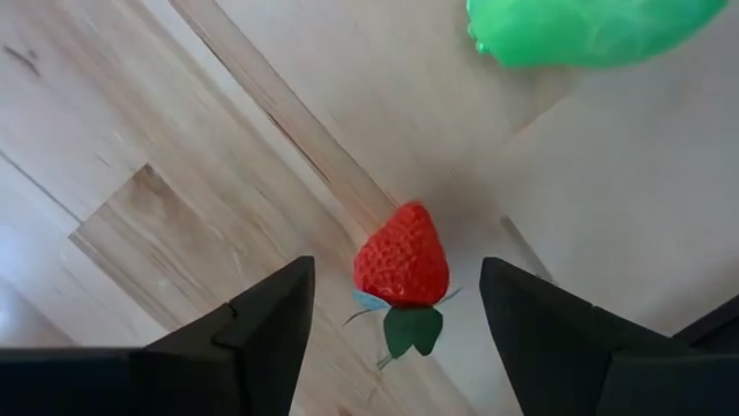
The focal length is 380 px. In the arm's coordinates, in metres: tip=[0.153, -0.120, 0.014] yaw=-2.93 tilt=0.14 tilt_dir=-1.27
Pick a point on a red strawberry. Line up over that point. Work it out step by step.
Red strawberry: at (401, 267)
Going straight down, the gripper lands at: (406, 275)
Gap right in the picture ~ -0.001 m
Gap up in the picture ~ 0.002 m
Picture right, in the arm's axes = (cos(yaw), sin(yaw)) = (cos(-2.93), sin(-2.93)) = (-0.978, -0.210)
Picture up, in the arm's axes = (-sin(yaw), cos(yaw)) = (0.210, -0.978)
Move = gap right * picture right + gap up * picture up = -0.001 * (-0.978, -0.210) + 0.002 * (0.210, -0.978) = (0.001, -0.002) m
Target = tip + move = (0.153, -0.120) + (0.001, -0.002) = (0.154, -0.122) m
Distance to move = sqrt(0.001**2 + (-0.002)**2) = 0.002 m
Lined up already (within 0.02 m)? 0.002 < 0.02, so yes
